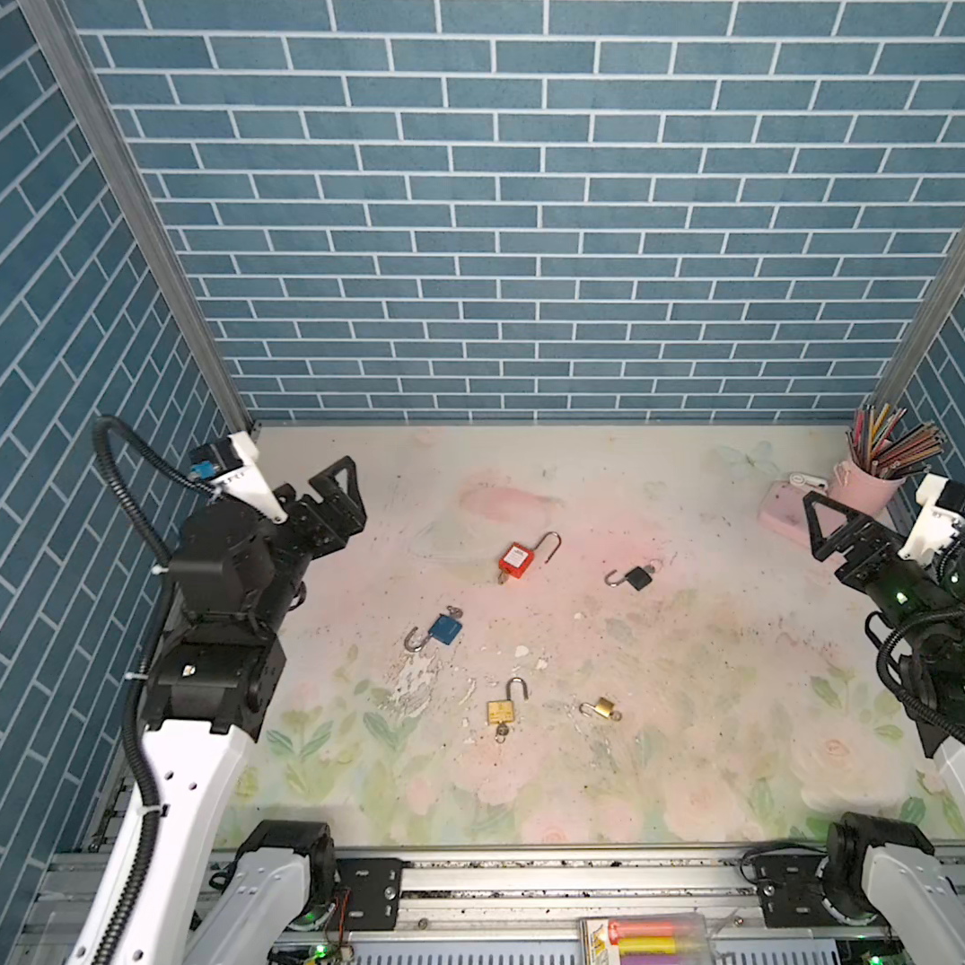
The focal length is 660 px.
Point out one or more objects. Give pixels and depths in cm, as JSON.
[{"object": "small brass padlock", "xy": [605, 707], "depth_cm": 89.1}, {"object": "coloured pencils bunch", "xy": [880, 439], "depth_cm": 106.0}, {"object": "large brass padlock", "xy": [498, 711], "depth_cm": 88.6}]
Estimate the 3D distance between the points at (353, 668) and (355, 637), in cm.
4.4
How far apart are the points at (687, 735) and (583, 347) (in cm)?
63.9
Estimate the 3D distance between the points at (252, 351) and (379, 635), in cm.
55.2
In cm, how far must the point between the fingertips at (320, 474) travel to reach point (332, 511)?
9.2
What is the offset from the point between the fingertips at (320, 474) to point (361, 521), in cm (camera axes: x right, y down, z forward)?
6.1, 4.6, -6.9
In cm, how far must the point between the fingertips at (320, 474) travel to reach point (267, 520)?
10.4
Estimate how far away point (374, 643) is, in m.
0.948
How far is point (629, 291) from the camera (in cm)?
105.6
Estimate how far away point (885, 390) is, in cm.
120.0
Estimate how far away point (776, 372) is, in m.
1.186
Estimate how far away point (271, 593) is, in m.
0.529
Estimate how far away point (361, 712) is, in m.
0.890
